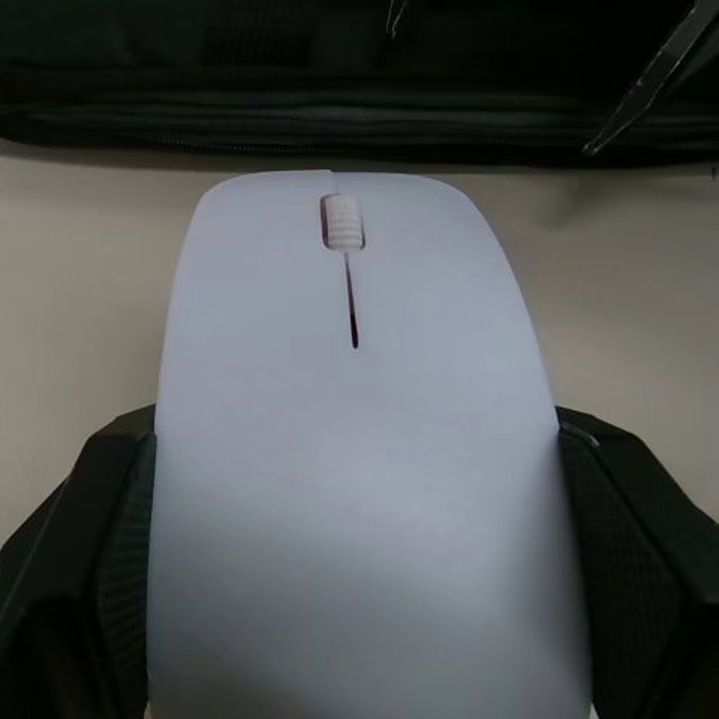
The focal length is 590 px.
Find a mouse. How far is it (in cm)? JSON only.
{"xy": [361, 560], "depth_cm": 6.9}
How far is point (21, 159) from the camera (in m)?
0.217
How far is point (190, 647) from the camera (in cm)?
6.9
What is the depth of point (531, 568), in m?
0.071
